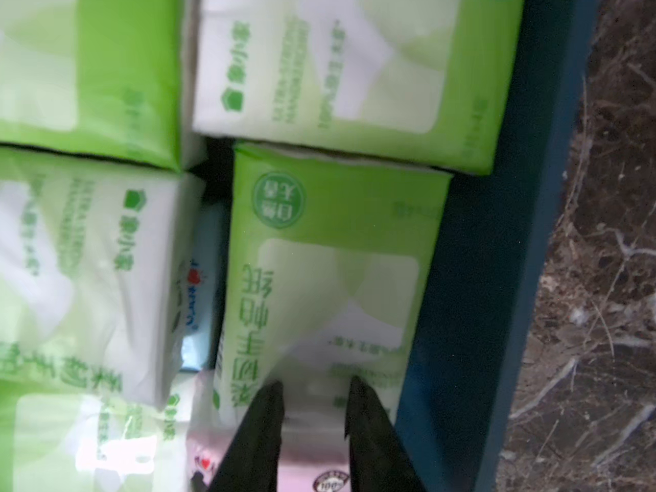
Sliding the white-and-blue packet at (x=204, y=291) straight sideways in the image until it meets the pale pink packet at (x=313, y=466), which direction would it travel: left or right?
right
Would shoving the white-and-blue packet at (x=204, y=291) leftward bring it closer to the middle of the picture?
no
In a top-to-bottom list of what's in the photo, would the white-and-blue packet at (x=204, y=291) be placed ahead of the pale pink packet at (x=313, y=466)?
yes
